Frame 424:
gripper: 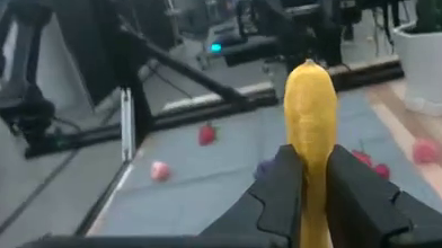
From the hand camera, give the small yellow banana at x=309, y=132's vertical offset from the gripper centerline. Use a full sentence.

In the end effector frame, the vertical misalignment between the approach axis and the small yellow banana at x=309, y=132 is 12 mm up.

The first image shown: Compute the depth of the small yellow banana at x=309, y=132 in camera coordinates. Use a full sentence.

The small yellow banana at x=309, y=132 sits 98 mm from the camera.

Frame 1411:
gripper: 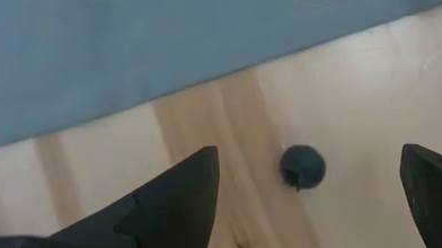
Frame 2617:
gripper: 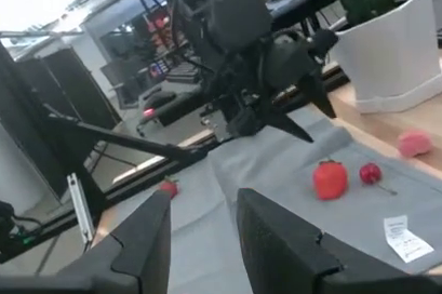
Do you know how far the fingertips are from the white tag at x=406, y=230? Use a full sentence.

Measured at the fingertips, my distance to the white tag at x=406, y=230 is 306 mm.

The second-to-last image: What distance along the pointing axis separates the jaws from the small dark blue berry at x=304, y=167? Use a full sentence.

Looking down the gripper's axis, the fingertips are behind the small dark blue berry at x=304, y=167 by 8 mm.

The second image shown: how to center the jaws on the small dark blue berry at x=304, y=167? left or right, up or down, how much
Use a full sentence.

The sideways and vertical offset from the gripper's axis to the small dark blue berry at x=304, y=167 is 2 mm left and 8 mm down.

